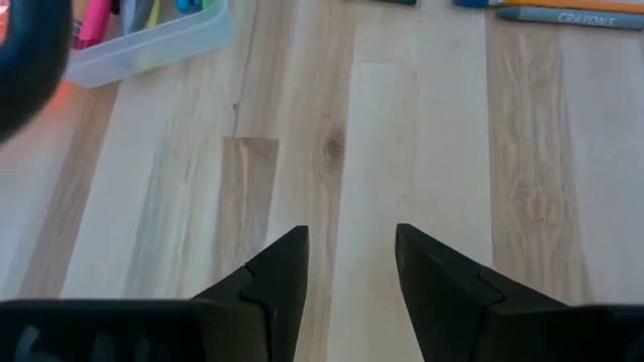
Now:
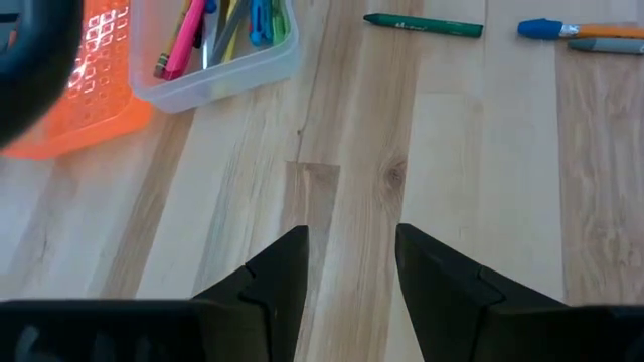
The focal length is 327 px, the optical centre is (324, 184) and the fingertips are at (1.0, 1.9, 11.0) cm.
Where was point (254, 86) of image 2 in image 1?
[183, 57]
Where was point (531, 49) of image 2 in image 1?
[463, 17]
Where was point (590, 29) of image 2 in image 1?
out of view
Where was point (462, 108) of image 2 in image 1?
[400, 77]
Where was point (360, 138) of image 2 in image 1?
[299, 110]
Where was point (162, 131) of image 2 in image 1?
[82, 108]
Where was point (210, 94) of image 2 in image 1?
[134, 65]
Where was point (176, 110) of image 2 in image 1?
[96, 84]
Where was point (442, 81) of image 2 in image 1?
[379, 49]
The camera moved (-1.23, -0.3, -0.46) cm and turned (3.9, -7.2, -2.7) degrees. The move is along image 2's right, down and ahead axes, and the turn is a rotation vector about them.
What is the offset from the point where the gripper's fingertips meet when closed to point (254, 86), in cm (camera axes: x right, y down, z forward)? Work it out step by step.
Same point in image 1: (183, 57)
Lens distortion: small
Corrected for the turn = (183, 57) rotated by (-3.9, 7.2, 2.7) degrees = (237, 82)
Parallax in x = 237 - 254 = -17 px
Pixels from centre = 237 - 324 = -87 px
Depth = (focal length × move right - pixels from centre × move ahead) / parallax = (327 × (-1.23) - (-87) × (-0.46)) / (-17) = (-402.21 - 40.02) / (-17) = -442.23 / (-17) = 26.0 cm
Right of the camera = (x - centre x) × depth / focal length = (254 - 324) × 26.0 / 327 = -5.6 cm
Down from the camera = (y - centre y) × depth / focal length = (86 - 184) × 26.0 / 327 = -7.8 cm
From the fingertips = (right, down, depth) - fingertips = (-5.6, -7.8, 26.0) - (1.0, 1.9, 11.0) = (-6.6, -9.7, 15.0) cm
Between the fingers? no
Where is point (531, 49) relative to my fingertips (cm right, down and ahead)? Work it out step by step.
Same point in image 1: (463, 17)
Lens distortion: small, but the point shifts too little to triangulate reliably
Estimated depth ≈ 22.0 cm
Right of the camera ≈ 14.2 cm
Down from the camera ≈ -9.2 cm
From the fingertips = (right, down, depth) - fingertips = (14.2, -9.2, 22.0) - (1.0, 1.9, 11.0) = (13.2, -11.1, 11.0) cm
Between the fingers? no
